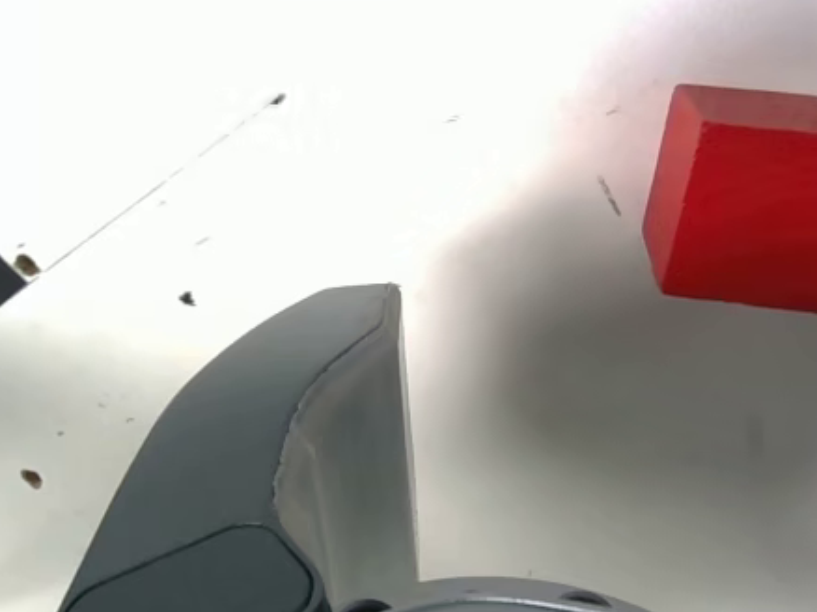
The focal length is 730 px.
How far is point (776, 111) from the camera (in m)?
0.16
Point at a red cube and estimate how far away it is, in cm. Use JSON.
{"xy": [773, 181], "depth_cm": 15.0}
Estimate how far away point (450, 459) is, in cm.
25.8
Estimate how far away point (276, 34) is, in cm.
19.3
